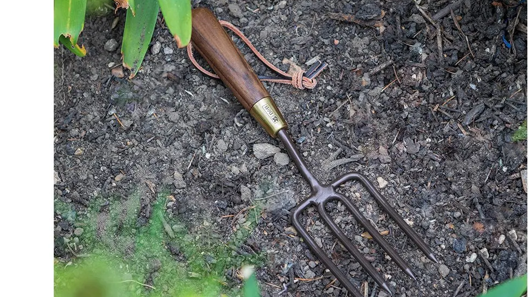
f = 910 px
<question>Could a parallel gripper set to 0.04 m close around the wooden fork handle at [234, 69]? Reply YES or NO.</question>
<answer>YES.</answer>
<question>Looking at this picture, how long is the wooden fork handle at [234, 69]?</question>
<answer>0.124 m.</answer>
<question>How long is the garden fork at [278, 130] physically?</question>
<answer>0.291 m.</answer>
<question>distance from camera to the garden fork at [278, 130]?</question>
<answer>0.765 m.</answer>
